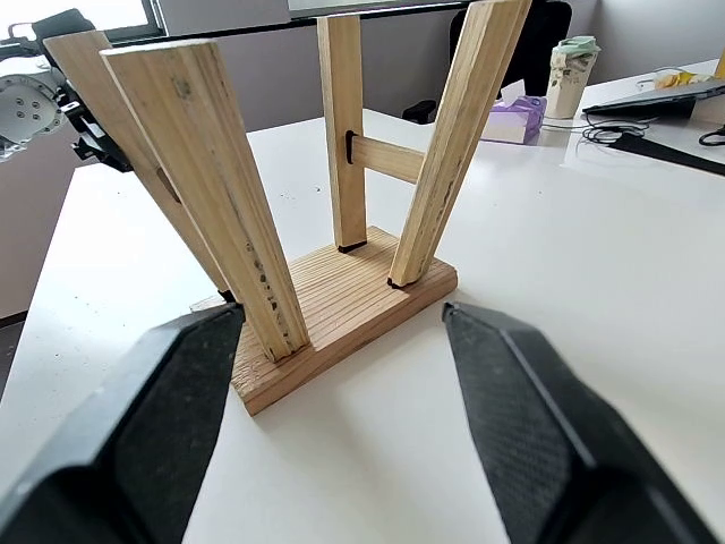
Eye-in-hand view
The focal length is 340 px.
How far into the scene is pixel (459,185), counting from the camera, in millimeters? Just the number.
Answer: 237
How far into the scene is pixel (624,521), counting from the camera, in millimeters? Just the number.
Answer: 47
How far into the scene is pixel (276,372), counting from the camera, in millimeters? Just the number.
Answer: 247
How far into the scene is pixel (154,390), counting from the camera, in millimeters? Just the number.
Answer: 61
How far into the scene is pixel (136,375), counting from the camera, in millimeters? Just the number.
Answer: 62
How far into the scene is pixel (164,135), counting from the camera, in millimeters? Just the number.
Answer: 144
